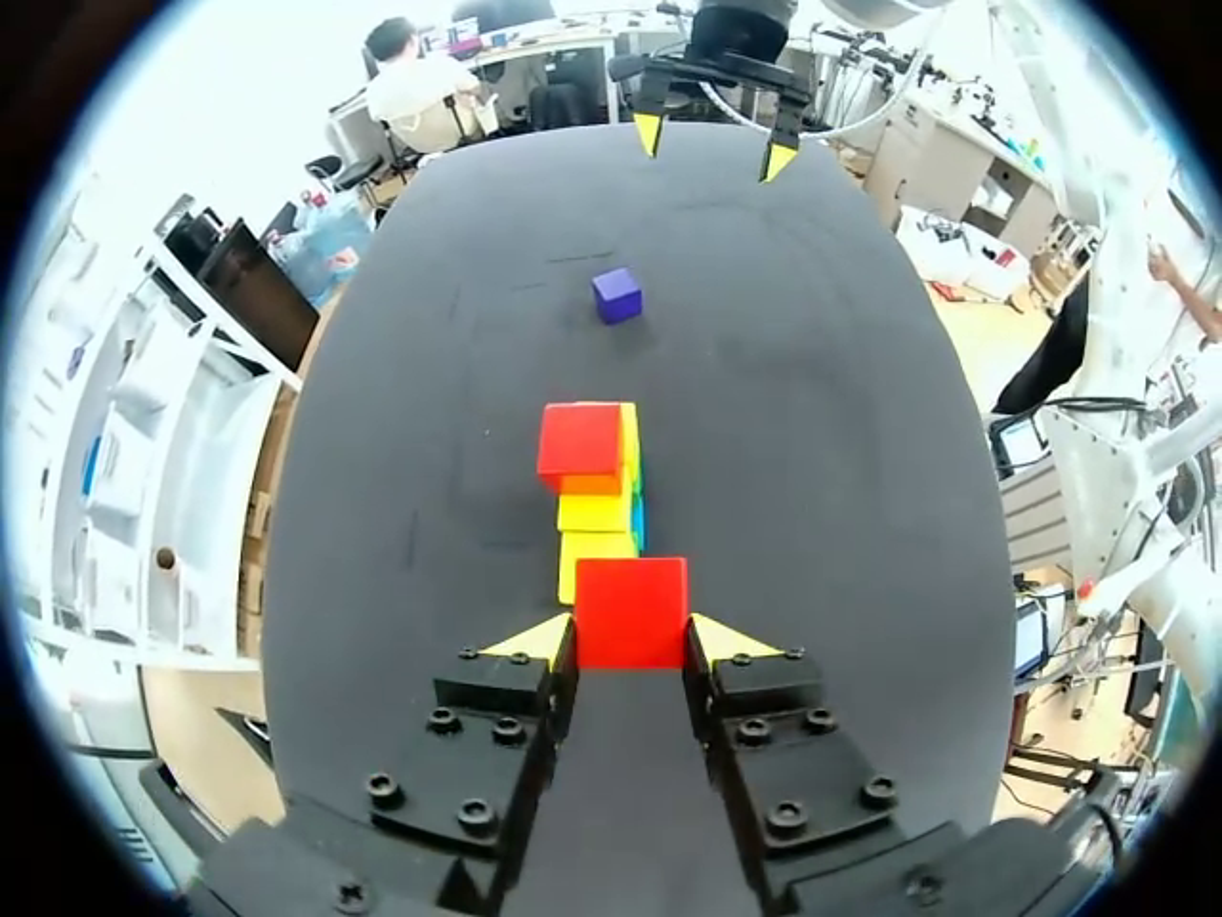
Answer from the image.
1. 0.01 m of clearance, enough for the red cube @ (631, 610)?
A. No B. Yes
A
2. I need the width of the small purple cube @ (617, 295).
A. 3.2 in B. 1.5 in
B
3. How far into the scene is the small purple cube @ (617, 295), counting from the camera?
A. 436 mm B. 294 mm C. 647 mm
B
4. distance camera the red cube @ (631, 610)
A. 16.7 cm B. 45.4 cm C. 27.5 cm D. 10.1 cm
D
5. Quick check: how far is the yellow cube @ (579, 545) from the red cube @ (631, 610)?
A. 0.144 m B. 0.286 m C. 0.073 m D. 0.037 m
C
